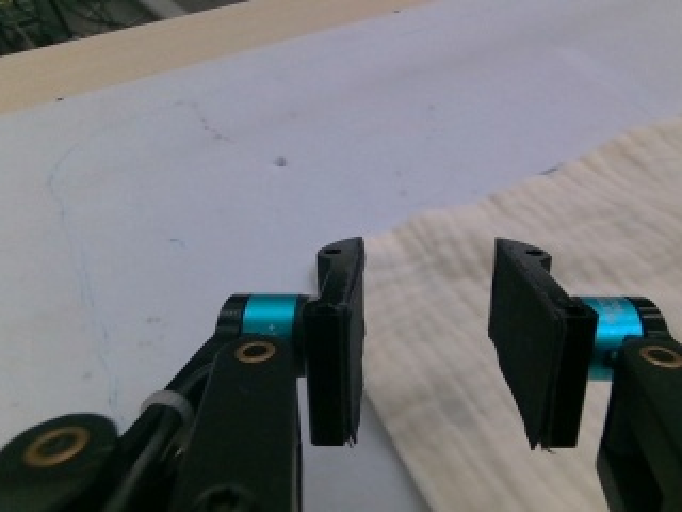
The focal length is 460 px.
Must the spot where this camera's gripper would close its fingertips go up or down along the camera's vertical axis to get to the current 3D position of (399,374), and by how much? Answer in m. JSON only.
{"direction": "down", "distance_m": 0.034}

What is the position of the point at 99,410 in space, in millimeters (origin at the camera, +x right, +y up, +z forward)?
(-76, -49, 152)

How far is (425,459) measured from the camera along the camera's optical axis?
140 mm

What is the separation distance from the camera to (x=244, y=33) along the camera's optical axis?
286 millimetres

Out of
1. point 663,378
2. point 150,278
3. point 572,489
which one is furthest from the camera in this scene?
point 150,278

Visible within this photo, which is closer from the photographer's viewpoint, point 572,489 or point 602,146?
point 572,489

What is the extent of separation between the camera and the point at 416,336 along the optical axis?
16.4 centimetres

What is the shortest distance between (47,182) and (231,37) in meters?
0.138

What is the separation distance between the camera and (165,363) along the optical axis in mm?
161

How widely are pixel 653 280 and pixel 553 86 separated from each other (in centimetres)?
13.0

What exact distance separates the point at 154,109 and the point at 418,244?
0.151 m

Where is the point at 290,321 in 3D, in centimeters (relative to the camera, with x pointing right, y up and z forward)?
(-0.8, -1.1, 7.9)

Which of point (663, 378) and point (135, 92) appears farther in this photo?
point (135, 92)

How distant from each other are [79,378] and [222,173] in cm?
9.9

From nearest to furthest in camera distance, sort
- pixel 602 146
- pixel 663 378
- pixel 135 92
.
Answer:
pixel 663 378 < pixel 602 146 < pixel 135 92

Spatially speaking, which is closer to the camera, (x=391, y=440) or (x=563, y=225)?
(x=391, y=440)

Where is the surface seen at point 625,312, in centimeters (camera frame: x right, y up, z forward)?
(5.0, -1.0, 7.6)

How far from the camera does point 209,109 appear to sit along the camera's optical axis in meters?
0.238

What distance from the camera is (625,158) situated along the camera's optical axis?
217mm

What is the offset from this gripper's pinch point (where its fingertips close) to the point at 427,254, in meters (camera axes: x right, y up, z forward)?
(0.014, 0.007, 0.073)

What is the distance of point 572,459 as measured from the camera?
0.138 metres

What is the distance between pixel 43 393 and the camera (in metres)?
0.156

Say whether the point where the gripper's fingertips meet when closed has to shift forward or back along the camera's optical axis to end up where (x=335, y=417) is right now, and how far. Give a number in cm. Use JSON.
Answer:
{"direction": "back", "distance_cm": 3.5}

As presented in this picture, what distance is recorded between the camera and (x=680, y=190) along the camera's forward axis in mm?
207

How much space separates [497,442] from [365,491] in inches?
1.73

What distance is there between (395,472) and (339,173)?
12.7 centimetres

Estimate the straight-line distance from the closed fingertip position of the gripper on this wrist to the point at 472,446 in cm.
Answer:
6.5
